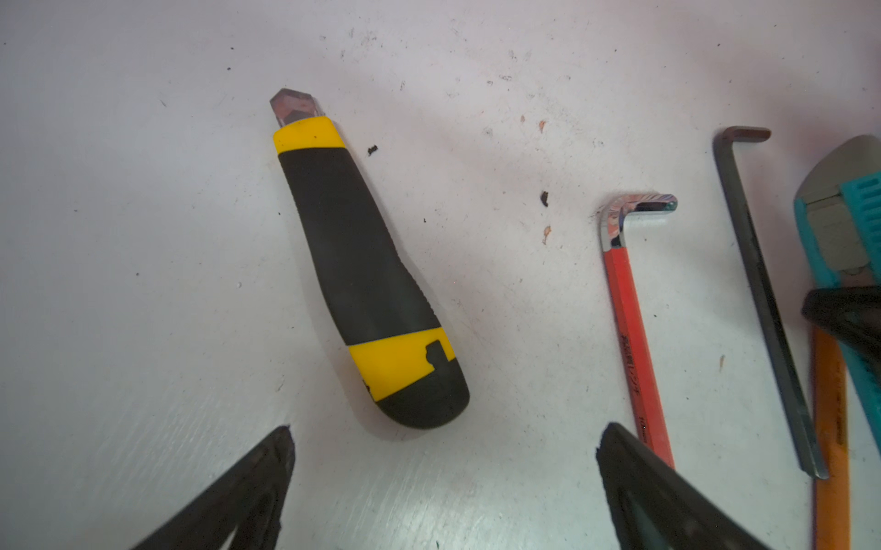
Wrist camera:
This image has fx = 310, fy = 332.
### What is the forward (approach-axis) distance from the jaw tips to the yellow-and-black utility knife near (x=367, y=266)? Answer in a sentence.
Along the tool axis, the yellow-and-black utility knife near (x=367, y=266) sits beyond the tool tip by 5.6cm.

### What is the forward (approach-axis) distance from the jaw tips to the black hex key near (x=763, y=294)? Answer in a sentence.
Along the tool axis, the black hex key near (x=763, y=294) sits beyond the tool tip by 9.2cm.

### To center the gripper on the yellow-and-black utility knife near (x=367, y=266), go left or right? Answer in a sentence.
The yellow-and-black utility knife near (x=367, y=266) is positioned to the gripper's left.

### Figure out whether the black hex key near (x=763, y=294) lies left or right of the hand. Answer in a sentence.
Aligning the TCP with the black hex key near (x=763, y=294) requires a shift to the right.

